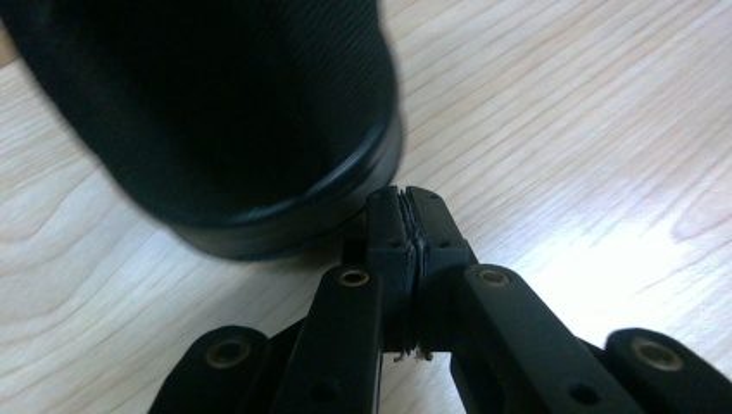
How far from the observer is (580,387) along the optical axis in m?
0.048

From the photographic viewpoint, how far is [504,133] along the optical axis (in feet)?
0.417

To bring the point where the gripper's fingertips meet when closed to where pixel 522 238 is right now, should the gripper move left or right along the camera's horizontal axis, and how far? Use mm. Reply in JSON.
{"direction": "right", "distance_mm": 40}

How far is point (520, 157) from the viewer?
0.125 meters

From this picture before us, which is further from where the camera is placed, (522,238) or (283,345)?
(522,238)

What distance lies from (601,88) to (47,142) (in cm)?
19.1

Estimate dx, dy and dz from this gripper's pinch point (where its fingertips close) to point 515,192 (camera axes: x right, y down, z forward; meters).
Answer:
(0.039, -0.012, 0.009)

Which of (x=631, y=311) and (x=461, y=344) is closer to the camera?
(x=461, y=344)

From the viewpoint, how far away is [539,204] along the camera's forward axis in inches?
4.81

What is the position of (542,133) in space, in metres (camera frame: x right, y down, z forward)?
(0.060, -0.025, 0.127)

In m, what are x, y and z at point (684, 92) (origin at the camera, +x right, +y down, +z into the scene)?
(0.112, -0.041, 0.131)

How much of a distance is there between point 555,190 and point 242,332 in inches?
4.18

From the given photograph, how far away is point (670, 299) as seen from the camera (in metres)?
0.116

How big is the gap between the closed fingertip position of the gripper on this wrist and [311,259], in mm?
28

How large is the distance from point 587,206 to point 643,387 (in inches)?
3.22

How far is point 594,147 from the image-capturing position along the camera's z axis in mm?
127

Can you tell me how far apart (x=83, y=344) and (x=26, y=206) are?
49 millimetres

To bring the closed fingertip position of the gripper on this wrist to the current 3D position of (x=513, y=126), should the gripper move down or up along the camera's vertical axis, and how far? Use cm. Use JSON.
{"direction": "up", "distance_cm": 3.5}

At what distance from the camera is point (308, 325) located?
6.1 cm

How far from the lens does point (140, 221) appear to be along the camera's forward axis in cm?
11.9

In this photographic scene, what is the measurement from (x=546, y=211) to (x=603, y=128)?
37 mm

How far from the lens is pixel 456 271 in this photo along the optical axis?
0.257 feet

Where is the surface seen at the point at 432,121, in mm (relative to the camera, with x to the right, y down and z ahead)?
(23, -29, 128)

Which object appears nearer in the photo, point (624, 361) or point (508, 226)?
point (624, 361)

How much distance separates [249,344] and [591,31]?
6.03 inches
